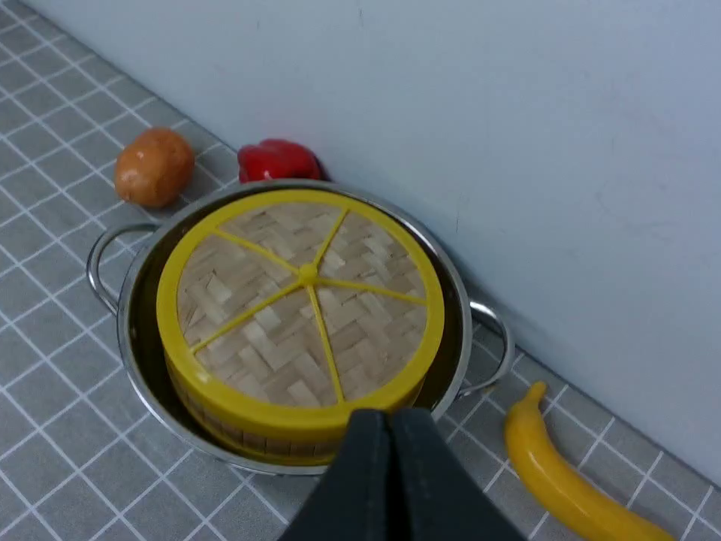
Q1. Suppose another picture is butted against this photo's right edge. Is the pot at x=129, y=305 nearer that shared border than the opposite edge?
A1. no

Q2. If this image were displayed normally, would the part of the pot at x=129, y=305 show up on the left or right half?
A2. left

